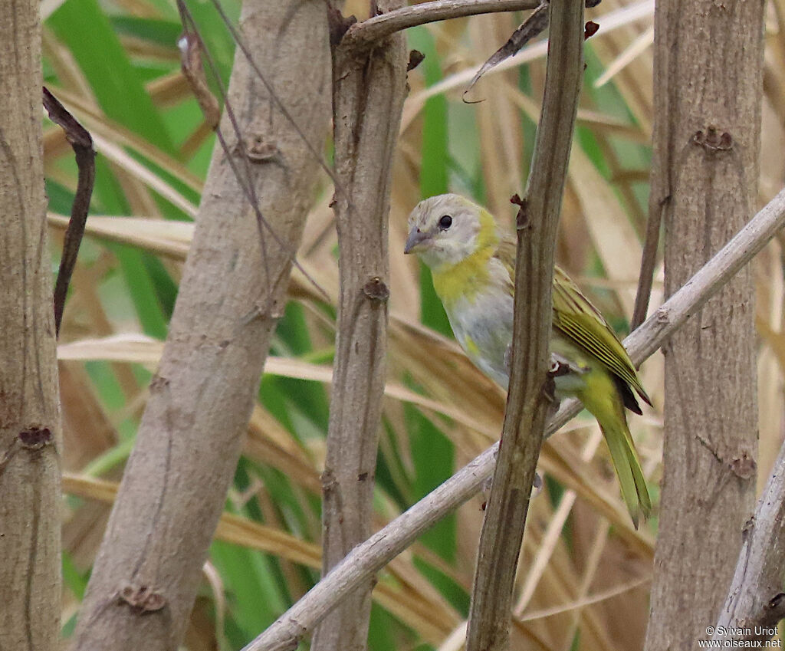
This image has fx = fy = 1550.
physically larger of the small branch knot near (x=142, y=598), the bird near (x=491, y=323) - The bird
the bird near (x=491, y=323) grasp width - 4.4 centimeters
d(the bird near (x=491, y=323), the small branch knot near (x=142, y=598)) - 15.6 centimeters
